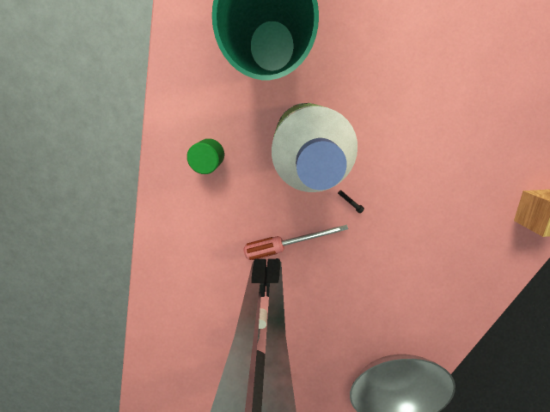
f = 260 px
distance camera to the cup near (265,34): 250 mm.
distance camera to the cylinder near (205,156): 270 mm.
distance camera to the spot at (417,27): 247 mm.
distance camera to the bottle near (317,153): 154 mm.
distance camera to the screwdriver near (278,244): 321 mm.
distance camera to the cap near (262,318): 371 mm.
